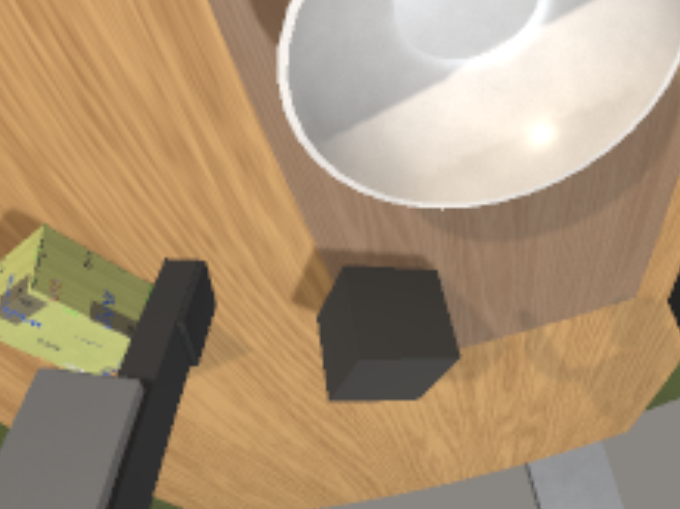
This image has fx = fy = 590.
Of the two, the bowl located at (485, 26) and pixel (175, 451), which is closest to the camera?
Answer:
The bowl located at (485, 26).
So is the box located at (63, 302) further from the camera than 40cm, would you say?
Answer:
Nope.
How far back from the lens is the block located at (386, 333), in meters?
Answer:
Roughly 0.324m.
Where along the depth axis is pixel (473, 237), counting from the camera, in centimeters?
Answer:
Roughly 33.9cm.
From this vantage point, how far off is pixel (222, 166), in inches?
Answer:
Roughly 10.6in.
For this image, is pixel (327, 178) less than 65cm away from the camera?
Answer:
Yep.
